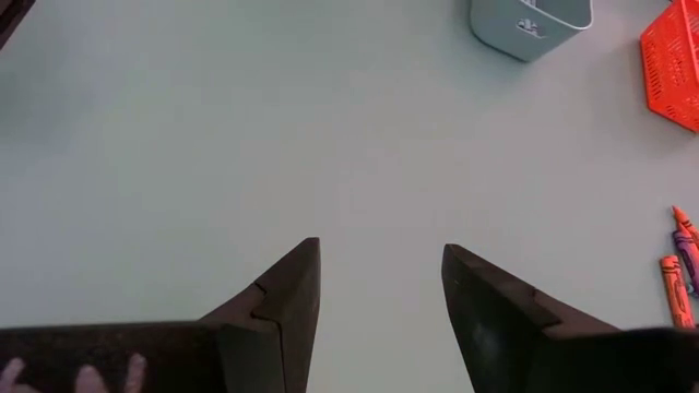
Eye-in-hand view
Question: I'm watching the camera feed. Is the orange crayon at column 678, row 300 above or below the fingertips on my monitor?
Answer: below

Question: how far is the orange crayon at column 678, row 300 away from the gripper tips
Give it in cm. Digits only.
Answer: 36.5

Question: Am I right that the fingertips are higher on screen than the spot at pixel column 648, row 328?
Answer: yes

